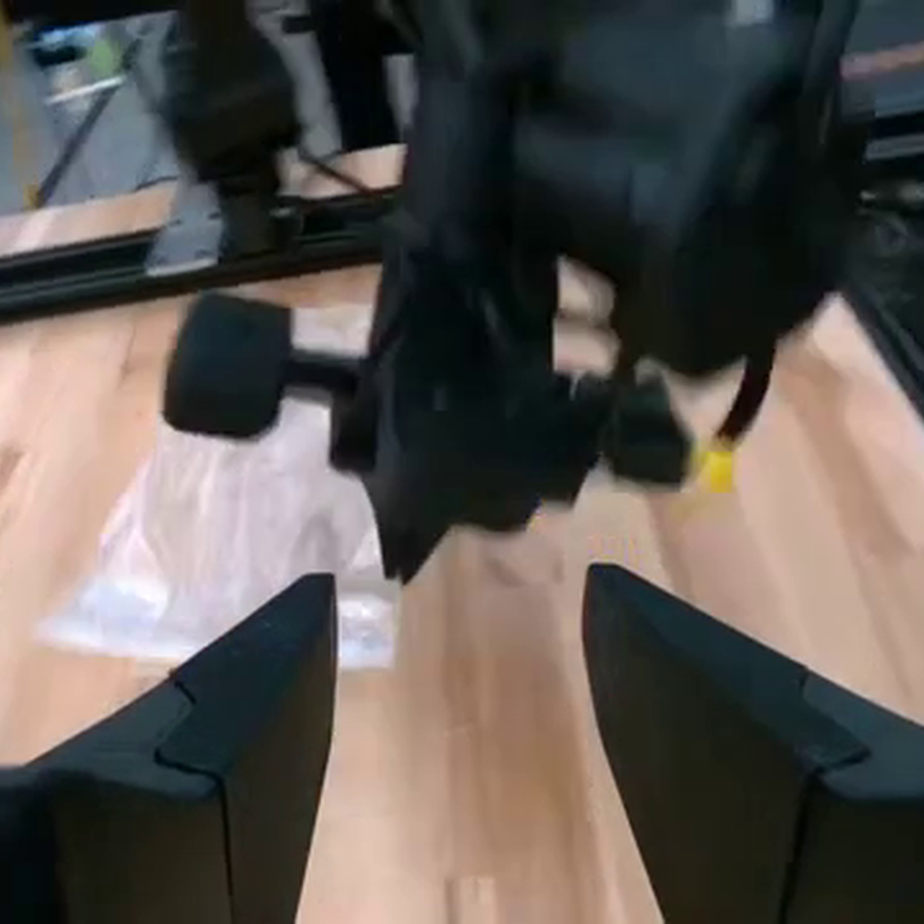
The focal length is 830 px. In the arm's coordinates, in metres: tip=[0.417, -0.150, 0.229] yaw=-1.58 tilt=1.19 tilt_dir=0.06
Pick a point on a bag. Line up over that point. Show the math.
Bag: at (204, 555)
Going straight down, the gripper lands: below the picture
Error right in the picture: about -0.146 m
Error up in the picture: about 0.226 m
Picture right, in the arm's axes = (cos(yaw), sin(yaw)) = (cos(-1.58), sin(-1.58)) = (-0.009, -1.000)
Picture up, in the arm's axes = (-sin(yaw), cos(yaw)) = (1.000, -0.009)
Move = error right * picture right + error up * picture up = -0.146 * (-0.009, -1.000) + 0.226 * (1.000, -0.009) = (0.227, 0.144) m
Target = tip + move = (0.417, -0.150) + (0.227, 0.144) = (0.644, -0.006) m
Distance to move = sqrt(0.227^2 + 0.144^2) = 0.269 m
Lined up to begin with (within 0.02 m)? 0.269 >= 0.02, so no
